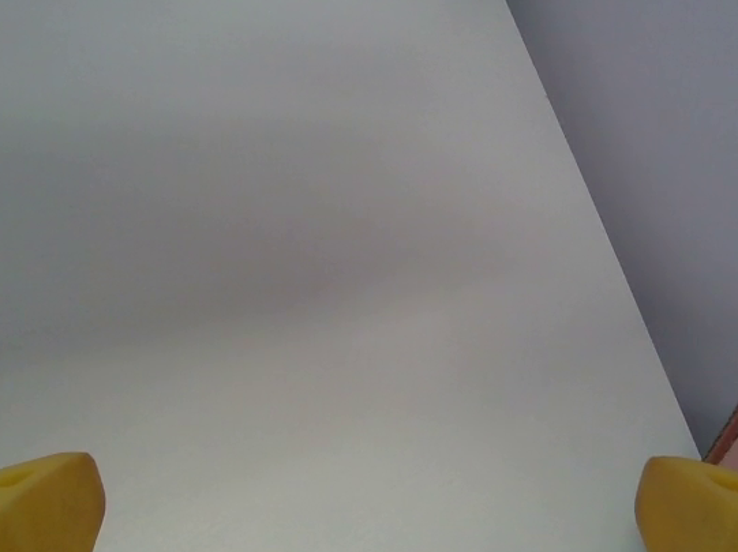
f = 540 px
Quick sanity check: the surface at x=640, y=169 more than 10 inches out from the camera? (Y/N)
Y

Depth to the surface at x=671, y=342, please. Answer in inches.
27.0

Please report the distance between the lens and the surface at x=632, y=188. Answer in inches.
27.4

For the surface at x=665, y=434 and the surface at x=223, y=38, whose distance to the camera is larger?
surface at x=665, y=434

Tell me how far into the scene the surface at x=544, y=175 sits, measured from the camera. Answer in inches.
23.3

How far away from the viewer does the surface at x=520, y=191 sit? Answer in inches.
21.4

